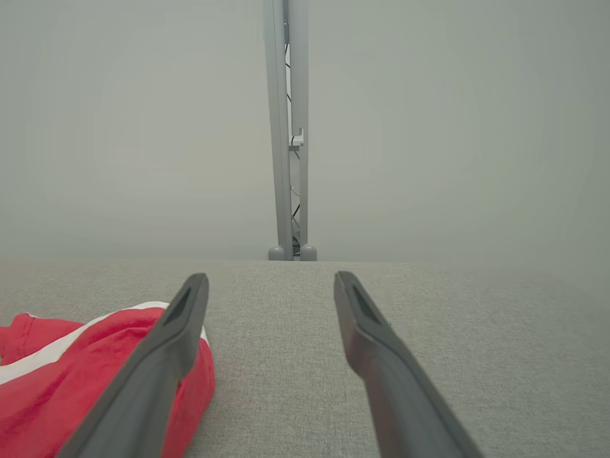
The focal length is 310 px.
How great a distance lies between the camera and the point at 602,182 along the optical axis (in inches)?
26.83

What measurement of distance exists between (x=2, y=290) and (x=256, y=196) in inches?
18.66

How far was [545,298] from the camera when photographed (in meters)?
0.38

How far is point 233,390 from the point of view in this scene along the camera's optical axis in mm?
239

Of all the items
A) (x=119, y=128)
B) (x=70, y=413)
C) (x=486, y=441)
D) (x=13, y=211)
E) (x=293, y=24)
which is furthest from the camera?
(x=13, y=211)

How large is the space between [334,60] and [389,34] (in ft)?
0.33

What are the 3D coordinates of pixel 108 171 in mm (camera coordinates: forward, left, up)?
(669, 445, 132)

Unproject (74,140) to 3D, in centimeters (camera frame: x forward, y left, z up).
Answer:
(64.1, 50.6, 19.7)

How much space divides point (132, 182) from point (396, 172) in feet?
1.90

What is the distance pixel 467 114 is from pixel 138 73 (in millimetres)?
637

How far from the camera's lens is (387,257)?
760mm

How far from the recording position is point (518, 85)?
0.62 meters

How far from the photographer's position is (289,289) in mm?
380

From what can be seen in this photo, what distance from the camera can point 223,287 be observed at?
1.233 feet

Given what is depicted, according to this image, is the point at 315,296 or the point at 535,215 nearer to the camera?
the point at 315,296

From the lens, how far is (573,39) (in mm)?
587

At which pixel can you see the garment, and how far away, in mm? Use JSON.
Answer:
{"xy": [32, 388], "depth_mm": 172}

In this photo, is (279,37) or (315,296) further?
(279,37)
